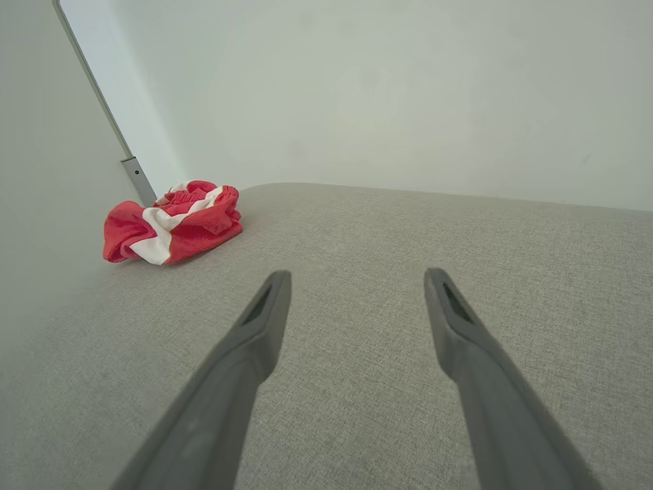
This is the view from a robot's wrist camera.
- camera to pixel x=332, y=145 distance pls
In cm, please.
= 74.7
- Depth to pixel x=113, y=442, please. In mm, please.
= 226
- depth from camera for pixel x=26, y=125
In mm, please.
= 937
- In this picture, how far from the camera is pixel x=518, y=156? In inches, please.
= 20.0
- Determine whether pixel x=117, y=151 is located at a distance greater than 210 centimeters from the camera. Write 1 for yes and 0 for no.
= 0
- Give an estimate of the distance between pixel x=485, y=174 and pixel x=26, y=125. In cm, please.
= 111.8
